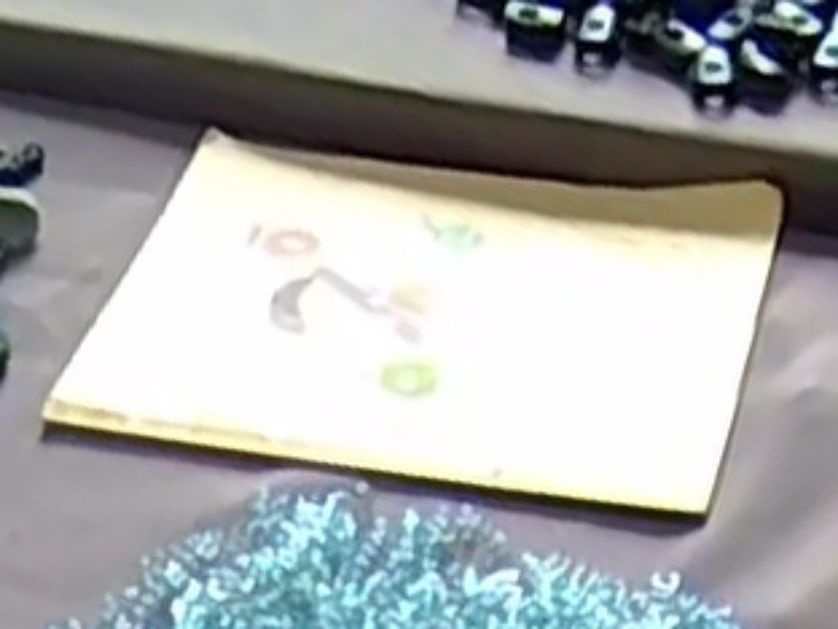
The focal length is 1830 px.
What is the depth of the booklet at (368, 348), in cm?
59.0
